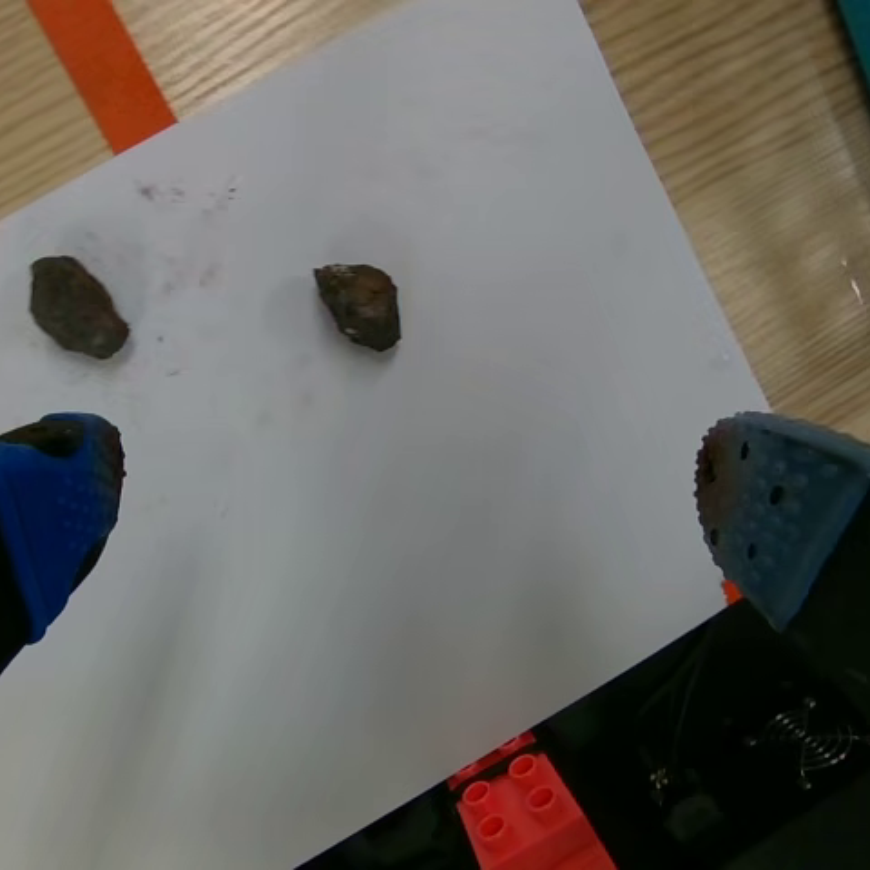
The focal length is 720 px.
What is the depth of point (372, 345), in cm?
19.9
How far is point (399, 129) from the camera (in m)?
0.20
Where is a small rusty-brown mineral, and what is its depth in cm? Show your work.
Location: (357, 294)
Edges: (353, 264), (362, 345)
Size in pixels = sqrt((362 - 353)^2 + (345 - 264)^2) = 81 px
Real size ≈ 2.2 cm
Depth = focal length * real size / size in pixels = 720 * 2.2 / 81 = 19.6 cm
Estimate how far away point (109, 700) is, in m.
0.21
